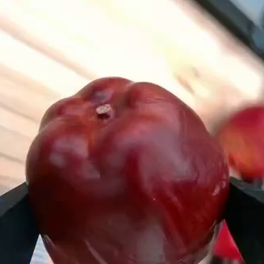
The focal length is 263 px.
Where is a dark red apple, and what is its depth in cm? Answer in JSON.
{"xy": [125, 176], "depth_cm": 7.3}
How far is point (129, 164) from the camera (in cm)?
7.3
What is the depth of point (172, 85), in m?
0.283
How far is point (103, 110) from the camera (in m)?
0.086
